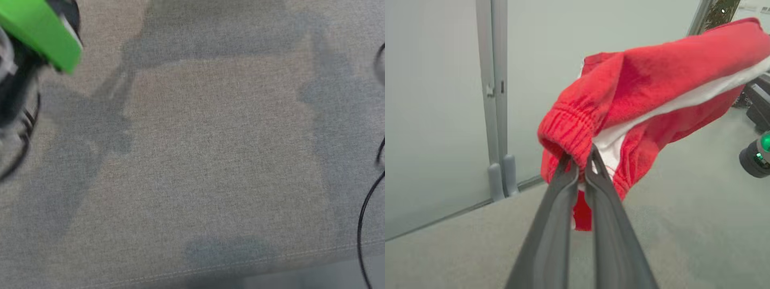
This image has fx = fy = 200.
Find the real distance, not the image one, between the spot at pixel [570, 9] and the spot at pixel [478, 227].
55.1 cm

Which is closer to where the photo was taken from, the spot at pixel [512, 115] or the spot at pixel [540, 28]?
The spot at pixel [540, 28]

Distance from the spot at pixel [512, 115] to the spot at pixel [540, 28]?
25.3 cm

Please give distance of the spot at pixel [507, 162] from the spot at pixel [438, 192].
21.4 cm

